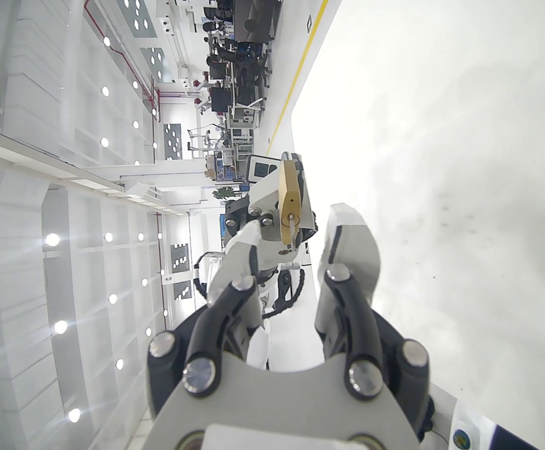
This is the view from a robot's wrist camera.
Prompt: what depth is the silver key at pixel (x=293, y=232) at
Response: 14.4 cm

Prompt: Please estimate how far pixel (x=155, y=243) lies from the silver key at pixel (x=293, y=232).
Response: 656.5 cm

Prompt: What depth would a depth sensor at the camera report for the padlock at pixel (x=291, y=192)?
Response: 12.6 cm

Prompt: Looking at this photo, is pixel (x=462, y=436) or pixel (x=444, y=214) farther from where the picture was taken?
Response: pixel (x=462, y=436)

